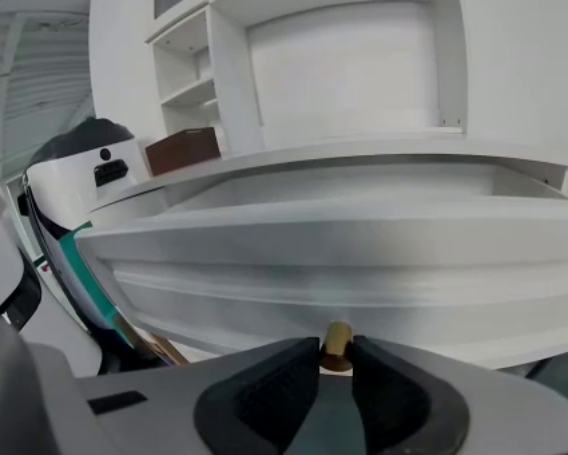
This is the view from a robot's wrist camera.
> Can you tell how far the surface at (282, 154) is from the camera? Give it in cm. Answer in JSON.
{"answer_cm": 20.9}
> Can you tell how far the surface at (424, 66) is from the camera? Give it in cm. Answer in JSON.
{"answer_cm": 47.8}
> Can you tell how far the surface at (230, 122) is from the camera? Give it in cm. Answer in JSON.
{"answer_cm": 61.2}
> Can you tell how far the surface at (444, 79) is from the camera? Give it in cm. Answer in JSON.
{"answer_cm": 42.7}
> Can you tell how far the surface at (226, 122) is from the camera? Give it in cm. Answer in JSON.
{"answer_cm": 59.6}
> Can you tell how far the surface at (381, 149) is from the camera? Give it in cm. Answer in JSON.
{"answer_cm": 16.9}
